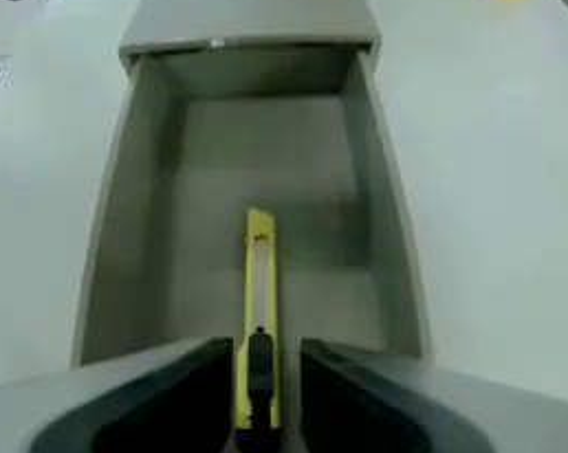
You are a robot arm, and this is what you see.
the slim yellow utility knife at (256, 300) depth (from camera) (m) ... 0.134
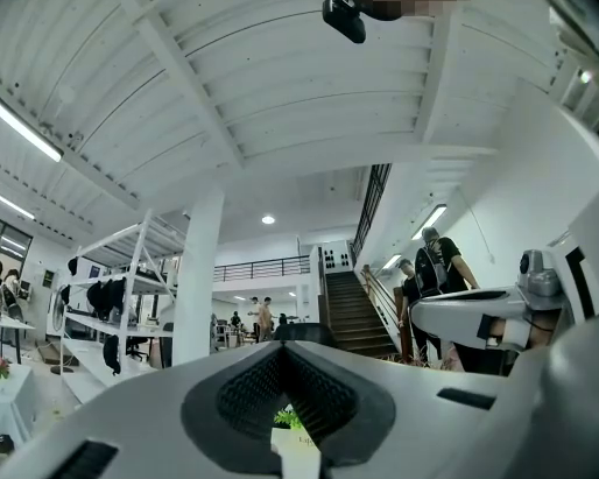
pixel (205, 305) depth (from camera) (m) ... 1.382
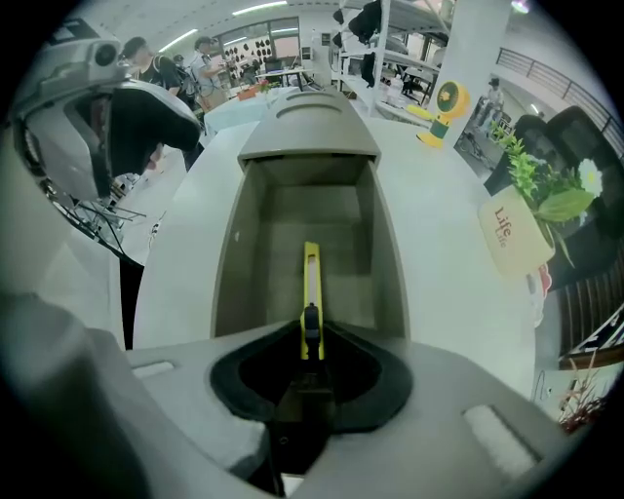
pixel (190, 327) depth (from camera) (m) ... 0.112
